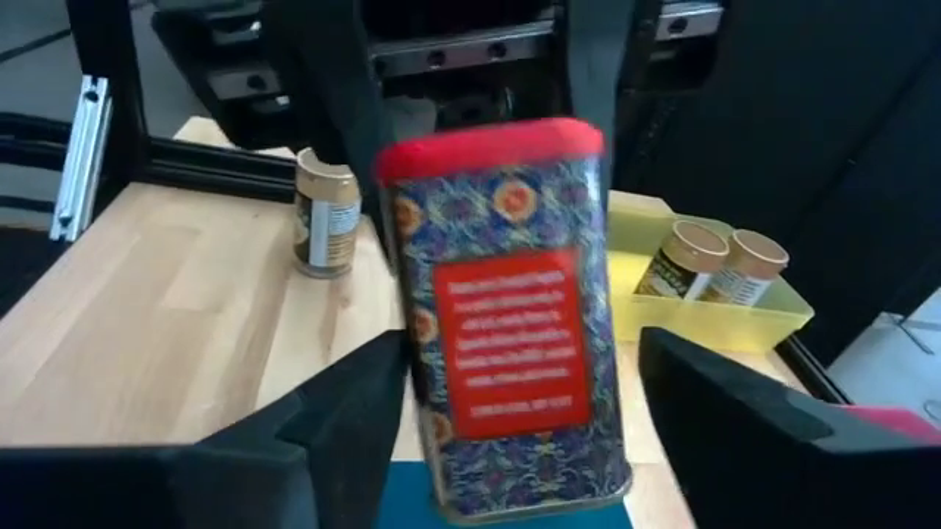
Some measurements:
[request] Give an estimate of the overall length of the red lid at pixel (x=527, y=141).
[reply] About 46 mm, I think.
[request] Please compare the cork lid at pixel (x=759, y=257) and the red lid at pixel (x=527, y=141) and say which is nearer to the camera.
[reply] It looks like the red lid is nearer.
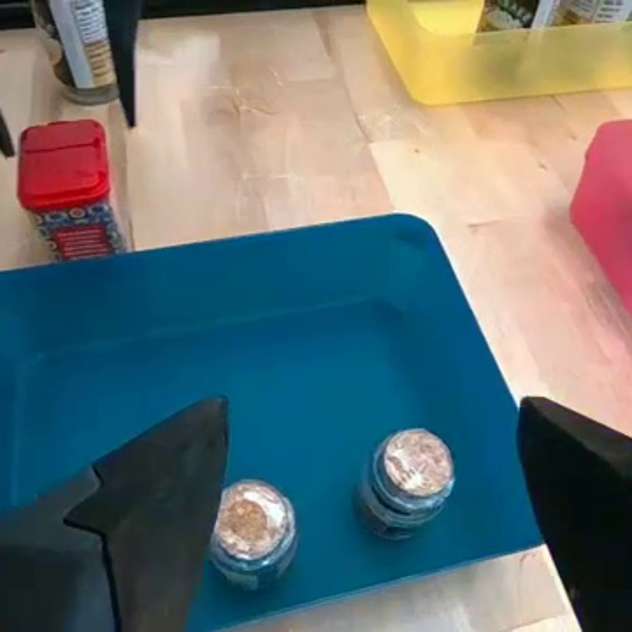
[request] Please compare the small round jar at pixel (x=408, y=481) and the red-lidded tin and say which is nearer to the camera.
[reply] It looks like the small round jar is nearer.
